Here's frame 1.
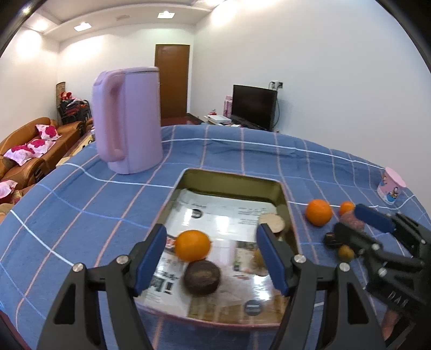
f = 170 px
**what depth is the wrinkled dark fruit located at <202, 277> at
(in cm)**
13.0

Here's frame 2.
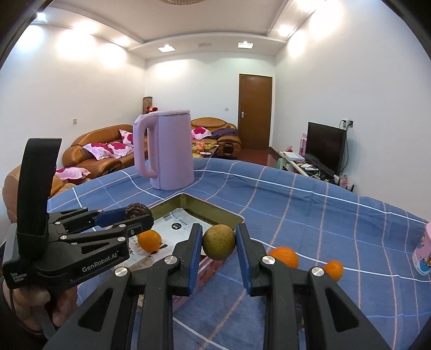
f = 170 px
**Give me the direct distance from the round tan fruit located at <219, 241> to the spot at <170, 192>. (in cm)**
34.7

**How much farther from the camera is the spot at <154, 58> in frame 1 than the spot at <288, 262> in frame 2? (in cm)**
274.7

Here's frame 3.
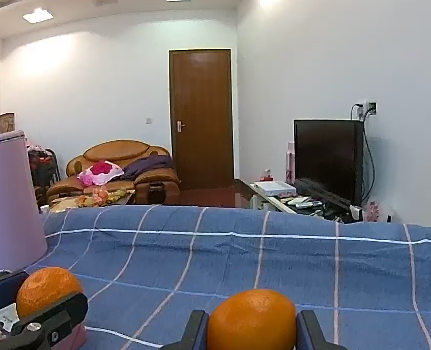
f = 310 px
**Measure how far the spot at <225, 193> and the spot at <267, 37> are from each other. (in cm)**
210.1

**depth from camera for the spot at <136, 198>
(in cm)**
312.4

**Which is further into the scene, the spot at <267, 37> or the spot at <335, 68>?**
spot at <267, 37>

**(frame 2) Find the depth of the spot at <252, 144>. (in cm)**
428.5

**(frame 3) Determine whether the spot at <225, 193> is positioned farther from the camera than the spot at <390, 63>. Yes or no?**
yes

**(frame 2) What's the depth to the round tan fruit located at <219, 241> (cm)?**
10.7

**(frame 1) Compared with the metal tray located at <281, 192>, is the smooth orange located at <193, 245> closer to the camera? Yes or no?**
yes

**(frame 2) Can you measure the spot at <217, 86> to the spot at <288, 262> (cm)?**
437.8

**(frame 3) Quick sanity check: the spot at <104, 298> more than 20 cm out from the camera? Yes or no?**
yes

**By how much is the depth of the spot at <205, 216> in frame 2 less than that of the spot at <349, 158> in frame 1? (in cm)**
5.5

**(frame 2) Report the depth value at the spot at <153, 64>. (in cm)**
344.9

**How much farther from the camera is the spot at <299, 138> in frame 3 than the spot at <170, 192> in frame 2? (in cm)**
164.2

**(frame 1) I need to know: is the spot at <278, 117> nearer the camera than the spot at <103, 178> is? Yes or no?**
no

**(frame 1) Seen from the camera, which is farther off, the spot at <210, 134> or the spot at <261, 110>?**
spot at <261, 110>

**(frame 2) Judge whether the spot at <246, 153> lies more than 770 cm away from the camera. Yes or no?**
no

